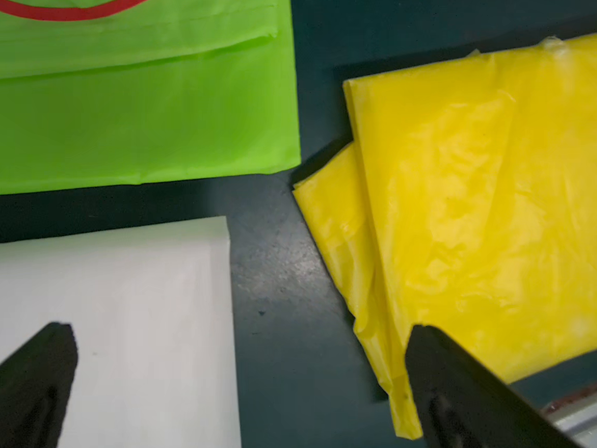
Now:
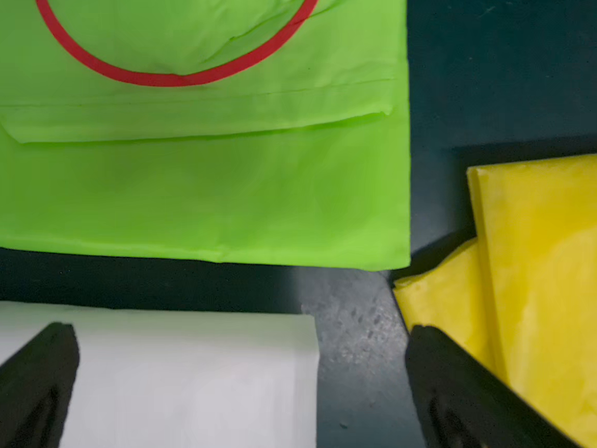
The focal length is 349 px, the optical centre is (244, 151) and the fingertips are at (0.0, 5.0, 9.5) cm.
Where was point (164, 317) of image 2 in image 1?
[88, 237]
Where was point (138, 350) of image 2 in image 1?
[65, 267]
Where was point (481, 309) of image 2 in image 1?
[359, 195]
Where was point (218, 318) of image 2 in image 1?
[139, 229]
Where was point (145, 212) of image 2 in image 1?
[59, 145]
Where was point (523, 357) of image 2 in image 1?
[389, 226]
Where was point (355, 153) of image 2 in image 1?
[250, 73]
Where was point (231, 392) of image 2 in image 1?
[156, 286]
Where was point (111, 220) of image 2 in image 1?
[25, 156]
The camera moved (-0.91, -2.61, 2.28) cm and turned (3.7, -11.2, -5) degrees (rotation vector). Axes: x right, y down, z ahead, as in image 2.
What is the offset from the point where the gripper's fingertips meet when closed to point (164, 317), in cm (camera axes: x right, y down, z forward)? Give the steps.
Same point in image 1: (88, 237)
Lens distortion: small
Corrected for the turn = (88, 237) rotated by (-3.7, 11.2, 5) degrees = (155, 244)
Disparity in y = 244 - 317 = -73 px
Pixels from centre = 244 - 151 = 93 px
Depth = (focal length * move down - pixels from centre * move ahead) / disparity = (349 * (-2.61) - 93 * 2.28) / (-73) = (-910.89 - 212.04) / (-73) = -1122.93 / (-73) = 15.4 cm
Right of the camera ≈ -3.5 cm
Down from the camera ≈ 6.8 cm
Offset = (right, down, depth) - fingertips = (-3.5, 6.8, 15.4) - (0.0, 5.0, 9.5) = (-3.5, 1.8, 5.9) cm
Between the fingers? no
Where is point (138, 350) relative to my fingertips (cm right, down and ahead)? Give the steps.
Same point in image 1: (65, 267)
Lens distortion: small
Corrected for the turn = (65, 267) rotated by (-3.7, 11.2, 5) degrees = (132, 270)
Disparity in y = 270 - 350 = -80 px
Pixels from centre = 270 - 151 = 119 px
Depth = (focal length * move down - pixels from centre * move ahead) / disparity = (349 * (-2.61) - 119 * 2.28) / (-80) = (-910.89 - 271.32) / (-80) = -1182.21 / (-80) = 14.8 cm
Right of the camera ≈ -4.5 cm
Down from the camera ≈ 7.9 cm
Offset = (right, down, depth) - fingertips = (-4.5, 7.9, 14.8) - (0.0, 5.0, 9.5) = (-4.5, 2.9, 5.3) cm
Between the fingers? no
